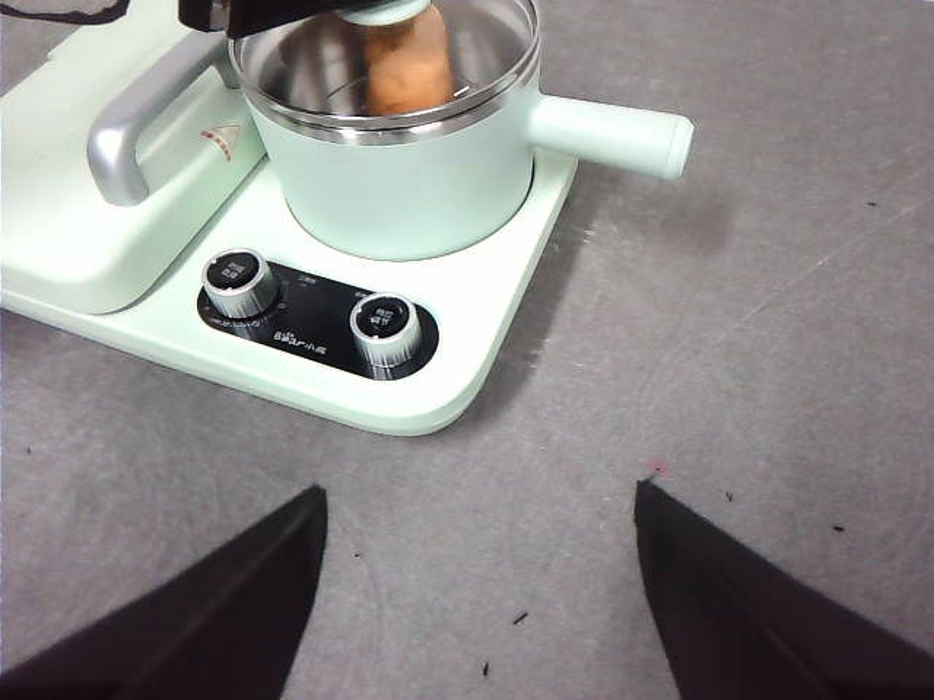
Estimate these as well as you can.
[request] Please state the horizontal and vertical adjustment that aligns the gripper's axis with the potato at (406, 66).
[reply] left: 3.7 cm, then up: 8.4 cm
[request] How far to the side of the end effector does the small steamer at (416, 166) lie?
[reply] left: 3.0 cm
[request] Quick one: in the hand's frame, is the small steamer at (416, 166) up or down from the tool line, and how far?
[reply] up: 3.9 cm
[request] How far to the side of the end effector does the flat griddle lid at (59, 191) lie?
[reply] left: 22.7 cm
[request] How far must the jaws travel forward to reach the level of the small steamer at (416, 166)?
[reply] ~22.2 cm
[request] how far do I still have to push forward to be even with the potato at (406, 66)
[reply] ~26.0 cm
